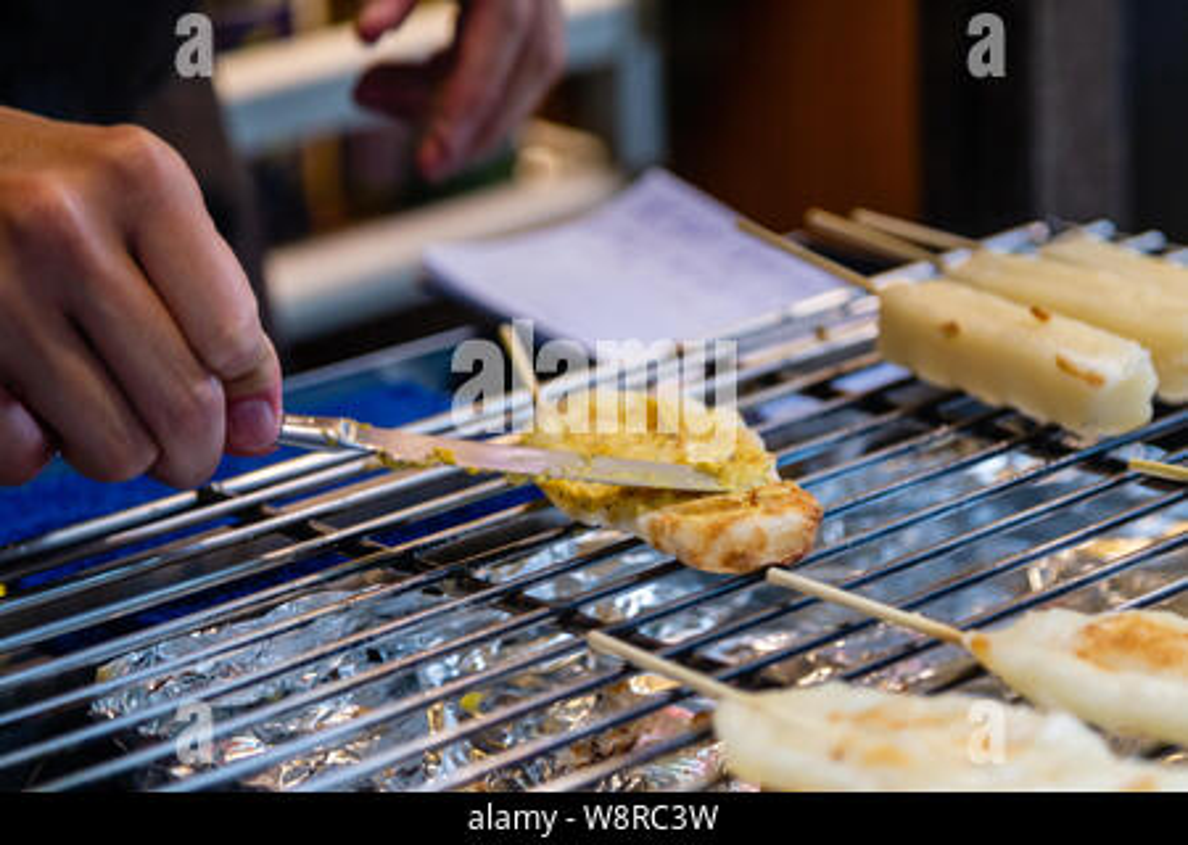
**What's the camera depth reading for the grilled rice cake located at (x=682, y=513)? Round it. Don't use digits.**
seventy-nine centimetres

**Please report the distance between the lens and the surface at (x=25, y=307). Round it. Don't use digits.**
seventy-five centimetres

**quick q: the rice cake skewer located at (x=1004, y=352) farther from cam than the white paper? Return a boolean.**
false

